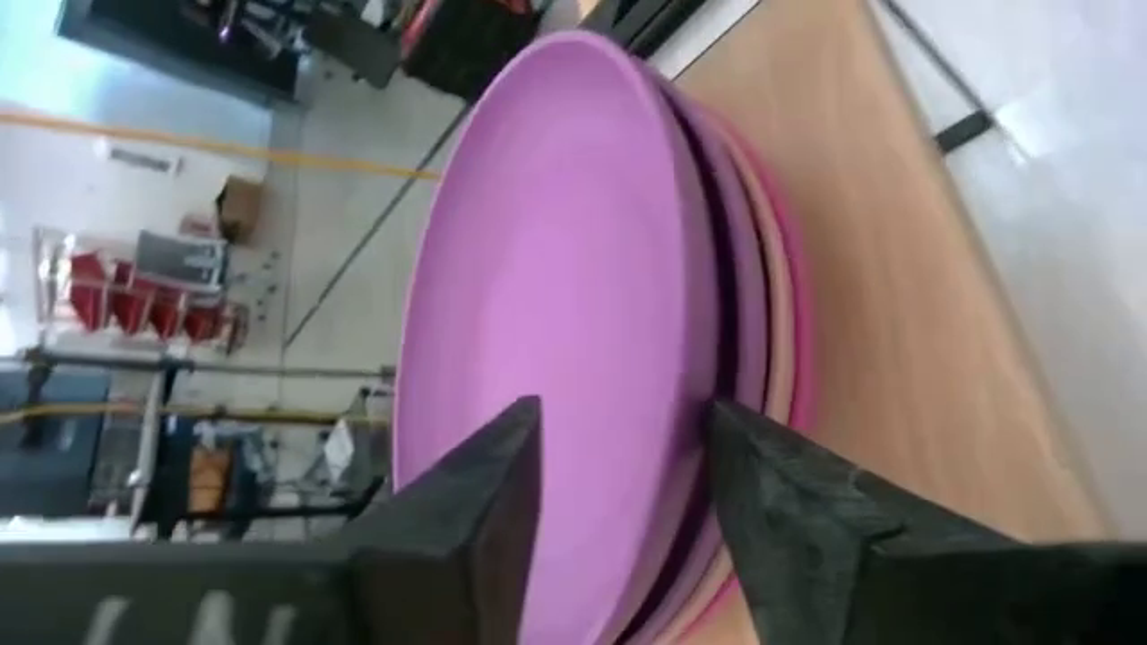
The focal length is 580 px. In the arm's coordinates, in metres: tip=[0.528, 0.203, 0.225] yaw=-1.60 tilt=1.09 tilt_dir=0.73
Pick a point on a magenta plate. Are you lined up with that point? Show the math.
Magenta plate: pixel (563, 303)
Where the gripper would land if lowered straight down: (671, 434)
Gap right in the image: about -0.067 m
Gap up in the image: about 0.055 m
Image right, in the arm's axes = (cos(yaw), sin(yaw)) = (cos(-1.60), sin(-1.60)) = (-0.029, -1.000)
Image up, in the arm's axes = (-sin(yaw), cos(yaw)) = (1.000, -0.029)
Move = gap right * image right + gap up * image up = -0.067 * (-0.029, -1.000) + 0.055 * (1.000, -0.029) = (0.057, 0.065) m
New position = tip + move = (0.528, 0.203) + (0.057, 0.065) = (0.585, 0.268) m
Distance to move = sqrt(0.057^2 + 0.065^2) = 0.086 m
Lined up (within 0.02 m)? 0.086 >= 0.02, so no
